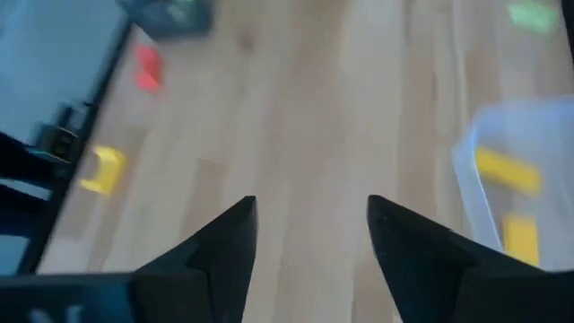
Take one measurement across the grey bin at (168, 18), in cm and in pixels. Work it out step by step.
Physical span ≈ 13.0 cm
Opposite edges: (132, 20), (212, 20)
Apparent span = 212 - 132 = 80 px
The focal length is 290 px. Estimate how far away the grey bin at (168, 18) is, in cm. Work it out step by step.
Depth = focal length × physical span / apparent span = 290 × 13.0 / 80 = 47.1 cm
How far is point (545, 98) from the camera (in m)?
0.404
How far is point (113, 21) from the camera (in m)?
0.538
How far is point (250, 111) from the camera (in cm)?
44.4
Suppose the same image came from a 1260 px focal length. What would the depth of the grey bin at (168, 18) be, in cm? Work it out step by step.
Depth = focal length × physical span / apparent span = 1260 × 13.0 / 80 = 204.8 cm
